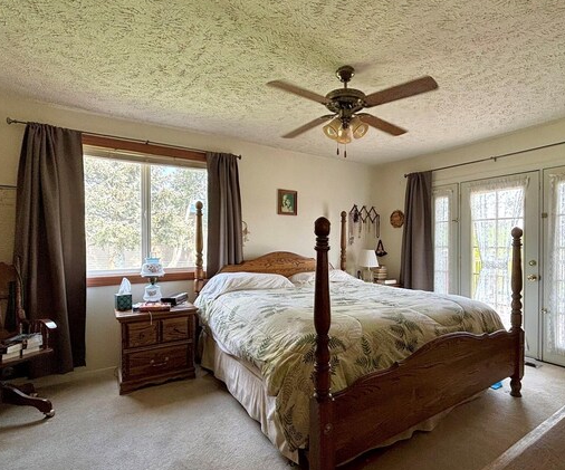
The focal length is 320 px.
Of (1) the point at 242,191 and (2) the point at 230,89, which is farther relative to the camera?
(1) the point at 242,191

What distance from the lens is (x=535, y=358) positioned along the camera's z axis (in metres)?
3.56

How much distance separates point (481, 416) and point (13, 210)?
412cm

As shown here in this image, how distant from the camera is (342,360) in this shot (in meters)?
1.78

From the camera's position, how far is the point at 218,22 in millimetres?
1861

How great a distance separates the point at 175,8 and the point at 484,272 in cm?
416

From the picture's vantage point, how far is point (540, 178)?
3582 millimetres

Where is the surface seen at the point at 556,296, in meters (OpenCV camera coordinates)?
(2.86, 0.65, 3.43)

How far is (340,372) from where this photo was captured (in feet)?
5.68

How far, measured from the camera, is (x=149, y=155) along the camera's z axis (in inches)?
135

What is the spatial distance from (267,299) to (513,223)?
9.94 feet

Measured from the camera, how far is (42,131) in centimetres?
281

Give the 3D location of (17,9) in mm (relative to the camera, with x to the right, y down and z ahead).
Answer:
(-1414, -1197, 1729)

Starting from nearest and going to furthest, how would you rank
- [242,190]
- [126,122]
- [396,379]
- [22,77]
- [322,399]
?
[322,399] < [396,379] < [22,77] < [126,122] < [242,190]

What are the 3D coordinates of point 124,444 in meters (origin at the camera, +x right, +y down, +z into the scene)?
(-1.02, 1.36, 2.02)

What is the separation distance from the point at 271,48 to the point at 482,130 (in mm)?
2737

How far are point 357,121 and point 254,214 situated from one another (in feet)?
6.71

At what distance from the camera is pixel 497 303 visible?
12.8 ft

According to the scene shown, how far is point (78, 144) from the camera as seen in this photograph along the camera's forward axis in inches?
118

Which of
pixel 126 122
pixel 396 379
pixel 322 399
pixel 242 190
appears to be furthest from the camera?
pixel 242 190

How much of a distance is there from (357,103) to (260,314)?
1611 millimetres

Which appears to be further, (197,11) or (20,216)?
(20,216)

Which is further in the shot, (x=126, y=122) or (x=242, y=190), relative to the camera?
(x=242, y=190)
